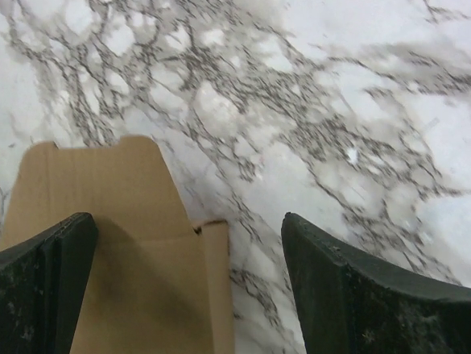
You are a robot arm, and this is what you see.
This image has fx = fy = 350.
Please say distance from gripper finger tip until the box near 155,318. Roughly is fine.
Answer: Around 5cm
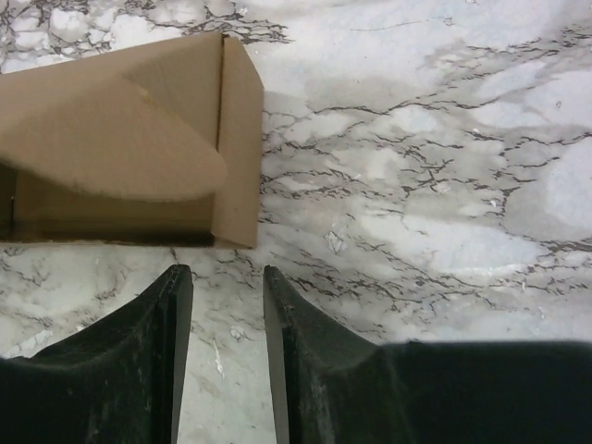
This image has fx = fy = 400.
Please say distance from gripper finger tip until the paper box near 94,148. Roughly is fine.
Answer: Around 7cm
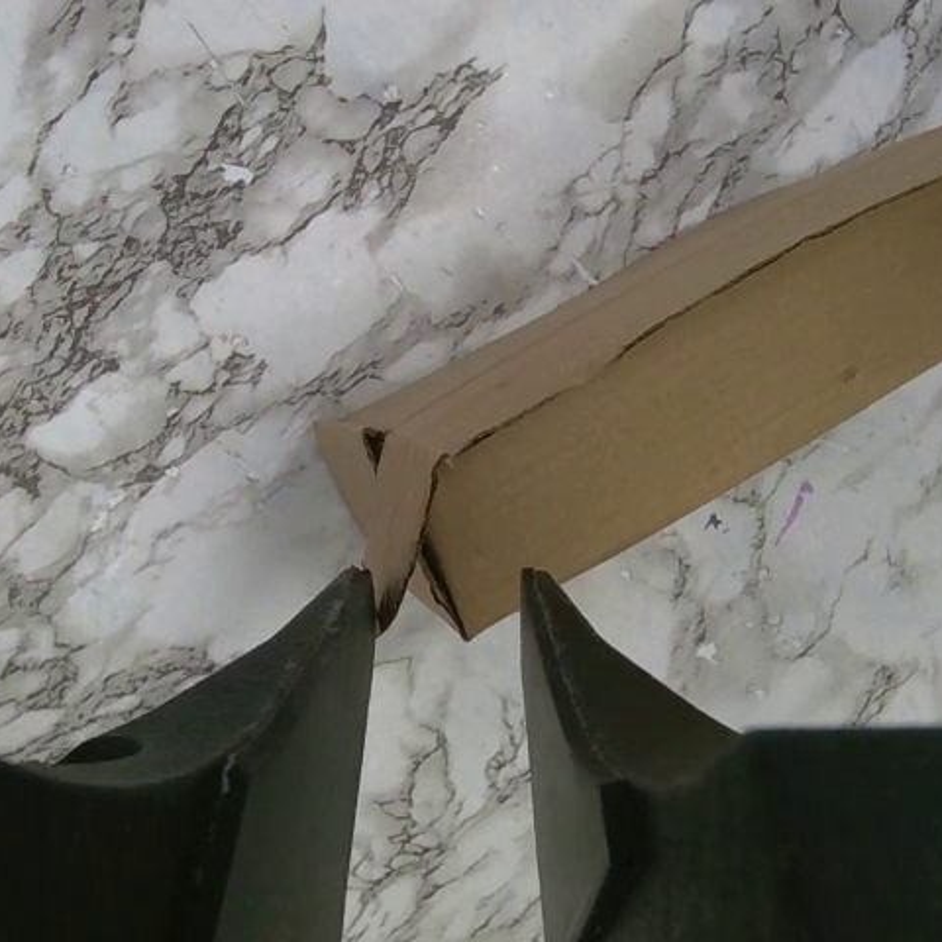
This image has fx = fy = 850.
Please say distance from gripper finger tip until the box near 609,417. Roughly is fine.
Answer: Around 6cm
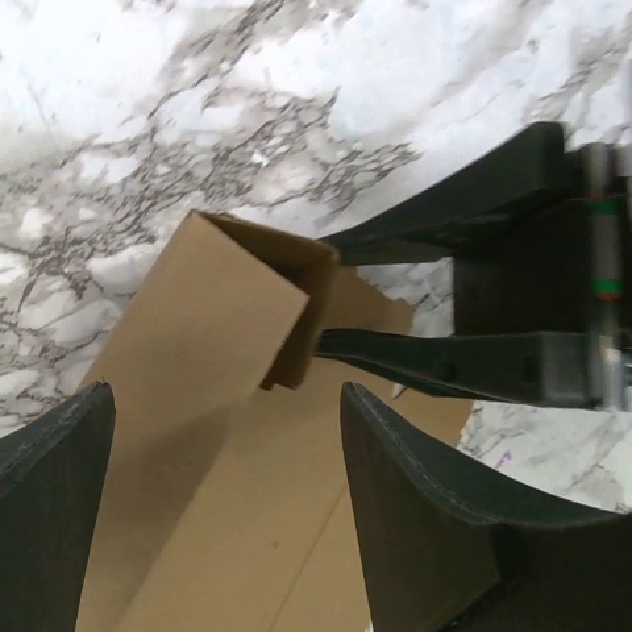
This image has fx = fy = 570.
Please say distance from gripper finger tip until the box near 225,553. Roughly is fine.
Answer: Around 17cm
